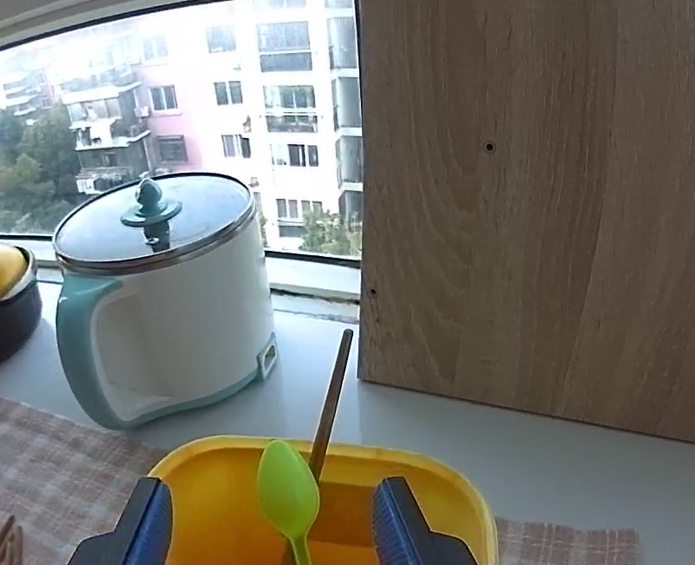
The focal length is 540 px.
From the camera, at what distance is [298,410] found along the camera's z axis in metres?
0.425

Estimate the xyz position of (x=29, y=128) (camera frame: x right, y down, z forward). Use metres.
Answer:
(-0.400, -0.213, 0.583)

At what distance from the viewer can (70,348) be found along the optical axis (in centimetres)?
32.7

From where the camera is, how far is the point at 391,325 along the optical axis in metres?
0.424

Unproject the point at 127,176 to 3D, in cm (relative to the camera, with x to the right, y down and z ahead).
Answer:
(-25.9, -13.3, 59.5)

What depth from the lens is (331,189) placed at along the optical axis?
0.542m

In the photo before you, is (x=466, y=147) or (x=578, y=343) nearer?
(x=466, y=147)

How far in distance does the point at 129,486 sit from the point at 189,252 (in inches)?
7.07

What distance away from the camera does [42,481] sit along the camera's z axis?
1.143 feet

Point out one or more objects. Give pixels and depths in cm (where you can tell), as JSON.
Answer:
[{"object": "yellow tub", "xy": [457, 496], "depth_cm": 19.9}, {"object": "green spoon", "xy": [290, 496], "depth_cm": 19.8}, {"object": "chopstick", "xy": [331, 405]}]

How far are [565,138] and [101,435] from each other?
42.0 cm

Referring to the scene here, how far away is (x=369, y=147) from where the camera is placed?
37.4cm

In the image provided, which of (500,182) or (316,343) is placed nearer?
(500,182)

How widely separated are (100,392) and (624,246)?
1.267 ft

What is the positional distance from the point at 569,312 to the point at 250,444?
26.4 cm

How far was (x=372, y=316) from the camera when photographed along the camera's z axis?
42.6 centimetres

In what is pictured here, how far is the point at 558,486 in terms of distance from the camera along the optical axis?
0.354 metres
